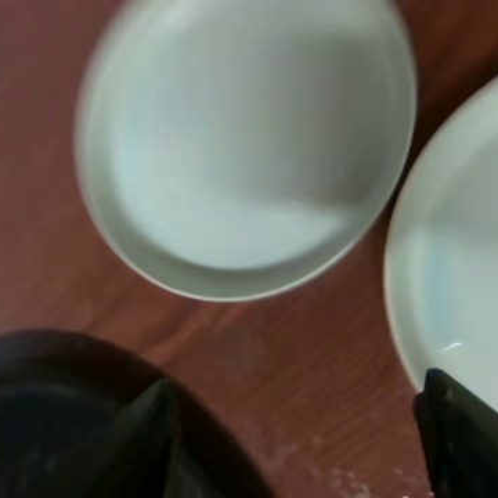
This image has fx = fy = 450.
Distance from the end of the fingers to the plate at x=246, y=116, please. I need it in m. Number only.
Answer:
0.189
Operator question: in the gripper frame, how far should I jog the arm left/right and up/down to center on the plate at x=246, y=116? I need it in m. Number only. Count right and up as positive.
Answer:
(-0.024, 0.034)
